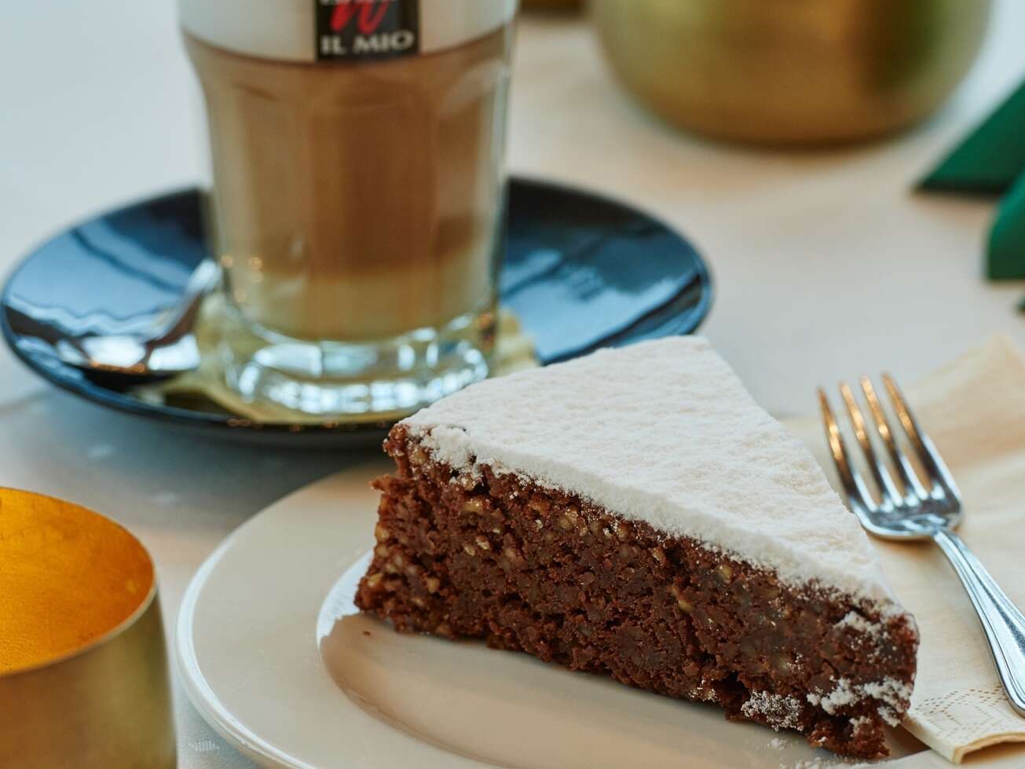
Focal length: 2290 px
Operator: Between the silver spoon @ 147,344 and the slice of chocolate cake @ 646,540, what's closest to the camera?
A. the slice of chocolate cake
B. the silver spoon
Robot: A
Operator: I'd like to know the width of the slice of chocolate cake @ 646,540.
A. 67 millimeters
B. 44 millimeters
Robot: A
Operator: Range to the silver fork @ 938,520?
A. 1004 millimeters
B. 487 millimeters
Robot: B
